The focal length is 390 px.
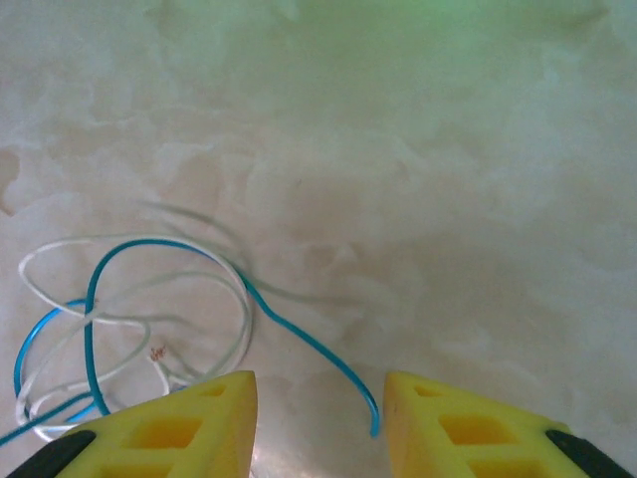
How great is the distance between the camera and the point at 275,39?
127 mm

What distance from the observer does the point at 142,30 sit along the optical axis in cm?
14.6

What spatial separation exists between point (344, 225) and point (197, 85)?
73 millimetres

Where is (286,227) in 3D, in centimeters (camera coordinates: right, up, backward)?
(-1.0, 0.5, -11.8)

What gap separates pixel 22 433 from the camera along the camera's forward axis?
14.1 centimetres

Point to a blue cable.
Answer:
(341, 365)

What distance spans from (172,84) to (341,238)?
84 mm

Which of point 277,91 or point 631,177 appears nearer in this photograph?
point 631,177

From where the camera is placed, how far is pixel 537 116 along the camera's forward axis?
100mm

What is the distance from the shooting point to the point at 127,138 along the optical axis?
0.465 feet

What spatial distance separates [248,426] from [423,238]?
0.207 ft

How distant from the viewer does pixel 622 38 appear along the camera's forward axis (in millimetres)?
96

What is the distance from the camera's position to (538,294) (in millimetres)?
95

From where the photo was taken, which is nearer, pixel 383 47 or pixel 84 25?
pixel 383 47

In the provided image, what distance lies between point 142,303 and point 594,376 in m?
0.13

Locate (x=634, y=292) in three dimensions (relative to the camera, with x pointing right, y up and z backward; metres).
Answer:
(0.073, -0.011, -0.089)

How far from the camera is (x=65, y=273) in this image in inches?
5.65

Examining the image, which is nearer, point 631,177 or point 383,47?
point 631,177
